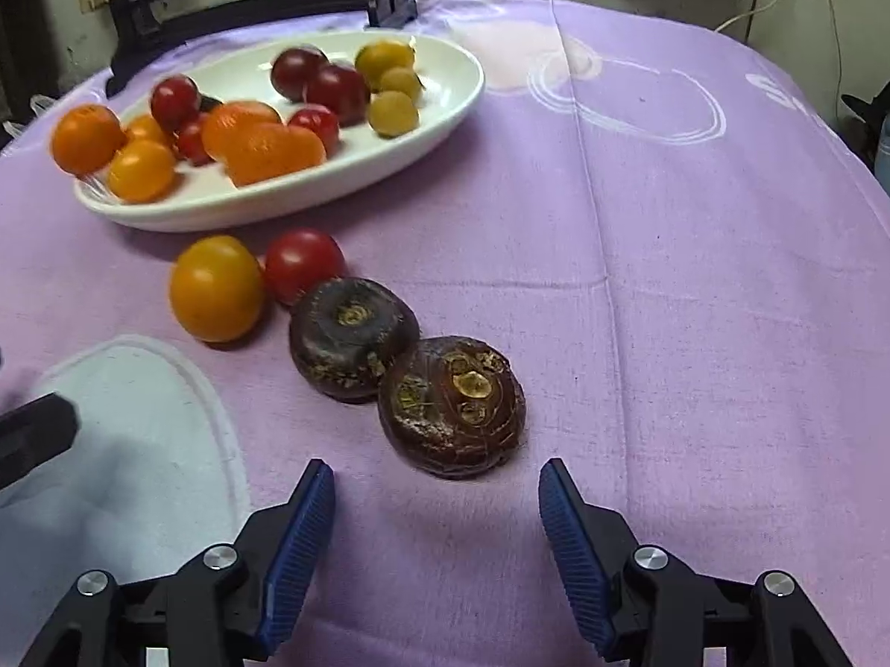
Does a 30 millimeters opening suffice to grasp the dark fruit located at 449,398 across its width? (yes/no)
no
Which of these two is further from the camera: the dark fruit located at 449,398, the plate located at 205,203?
The farther one is the plate.
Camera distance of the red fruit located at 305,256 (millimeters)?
Estimated at 156 millimeters.
